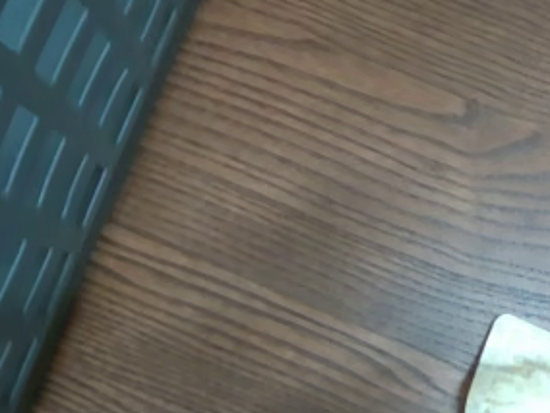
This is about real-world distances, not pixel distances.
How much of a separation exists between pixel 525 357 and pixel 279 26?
0.201m

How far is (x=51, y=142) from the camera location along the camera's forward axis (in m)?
0.224

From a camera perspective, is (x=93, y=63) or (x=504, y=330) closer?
(x=93, y=63)

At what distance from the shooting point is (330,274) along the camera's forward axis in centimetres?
29.7

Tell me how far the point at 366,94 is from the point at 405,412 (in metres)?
0.154

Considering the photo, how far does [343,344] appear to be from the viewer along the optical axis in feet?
0.950

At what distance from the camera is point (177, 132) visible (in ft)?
1.062

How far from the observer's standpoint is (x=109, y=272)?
0.314 metres

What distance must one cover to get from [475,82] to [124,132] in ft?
0.541

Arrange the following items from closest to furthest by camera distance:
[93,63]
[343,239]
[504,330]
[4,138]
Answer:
[4,138] < [93,63] < [504,330] < [343,239]

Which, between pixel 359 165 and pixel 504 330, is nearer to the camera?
pixel 504 330

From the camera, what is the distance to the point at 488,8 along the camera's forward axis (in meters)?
0.313

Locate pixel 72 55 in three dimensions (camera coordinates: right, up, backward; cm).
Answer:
(-6.2, 4.7, -21.8)

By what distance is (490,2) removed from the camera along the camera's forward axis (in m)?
0.313

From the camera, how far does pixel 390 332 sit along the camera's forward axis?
0.942 feet

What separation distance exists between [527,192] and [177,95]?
0.178m

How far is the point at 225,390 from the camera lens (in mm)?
294

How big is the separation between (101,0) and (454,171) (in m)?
0.167

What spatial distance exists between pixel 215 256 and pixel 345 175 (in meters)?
0.073

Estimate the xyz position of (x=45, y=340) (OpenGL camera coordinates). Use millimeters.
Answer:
(-97, -58, -288)

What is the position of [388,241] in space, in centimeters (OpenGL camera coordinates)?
(5.4, -1.7, -29.6)

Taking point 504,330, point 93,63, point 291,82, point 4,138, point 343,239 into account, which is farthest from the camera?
point 291,82

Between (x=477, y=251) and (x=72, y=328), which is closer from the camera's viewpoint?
(x=477, y=251)
